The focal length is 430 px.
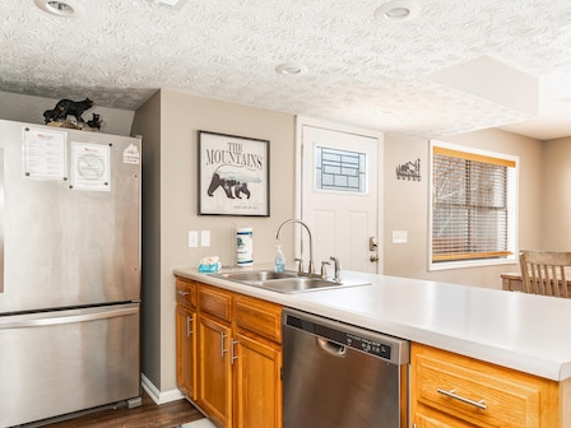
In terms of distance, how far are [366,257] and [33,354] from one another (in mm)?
2774

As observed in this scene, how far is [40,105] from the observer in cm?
307

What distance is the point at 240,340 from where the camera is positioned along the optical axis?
7.04 ft

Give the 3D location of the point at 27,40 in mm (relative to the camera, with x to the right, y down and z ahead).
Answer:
(-1306, -880, 2108)

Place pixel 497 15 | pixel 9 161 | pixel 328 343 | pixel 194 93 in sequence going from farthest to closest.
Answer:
1. pixel 194 93
2. pixel 9 161
3. pixel 497 15
4. pixel 328 343

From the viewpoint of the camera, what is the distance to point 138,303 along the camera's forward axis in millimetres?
2722

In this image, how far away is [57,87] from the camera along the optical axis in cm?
282

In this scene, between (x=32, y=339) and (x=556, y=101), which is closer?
(x=32, y=339)

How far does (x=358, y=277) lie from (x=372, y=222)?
163 cm

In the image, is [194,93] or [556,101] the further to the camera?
[556,101]

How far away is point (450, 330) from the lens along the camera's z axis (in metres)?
1.24

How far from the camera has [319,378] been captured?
5.36 feet

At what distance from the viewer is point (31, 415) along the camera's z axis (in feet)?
7.72

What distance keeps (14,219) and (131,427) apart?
54.1 inches

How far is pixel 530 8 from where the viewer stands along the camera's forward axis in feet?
6.12

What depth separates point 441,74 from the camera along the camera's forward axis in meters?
2.76

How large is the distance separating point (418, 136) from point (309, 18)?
2.74 m

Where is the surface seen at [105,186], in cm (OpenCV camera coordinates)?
(-111, -17, 259)

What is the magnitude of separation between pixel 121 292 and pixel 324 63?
1869 millimetres

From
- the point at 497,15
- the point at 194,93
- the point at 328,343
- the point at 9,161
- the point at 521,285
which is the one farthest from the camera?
the point at 521,285

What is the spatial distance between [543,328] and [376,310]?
50 centimetres

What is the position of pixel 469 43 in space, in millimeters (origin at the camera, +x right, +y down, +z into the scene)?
(944, -875, 2226)
